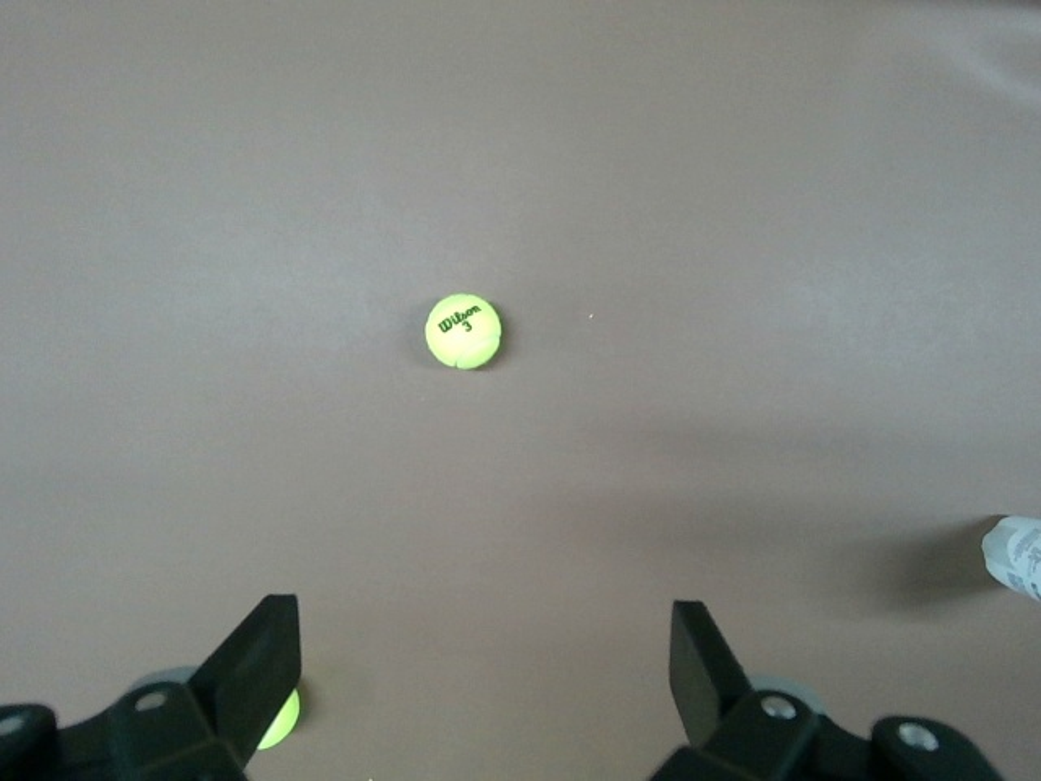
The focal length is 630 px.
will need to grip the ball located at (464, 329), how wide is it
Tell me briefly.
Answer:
My estimate is 0.07 m.
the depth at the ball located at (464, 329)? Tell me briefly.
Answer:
0.55 m, roughly.
